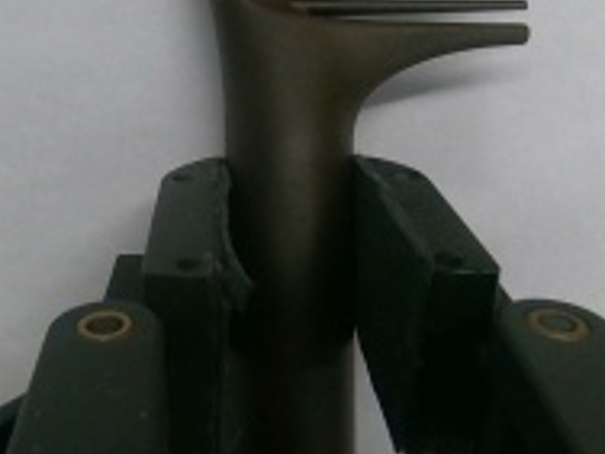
point (571,188) observed depth (cm): 12.5
sensor-to-point (400,355) distance (cm): 8.1
foreground pick, the comb @ (307,66) vs point (532,78): comb @ (307,66)
closer to camera (point (429,362) vs point (17,265)): point (429,362)
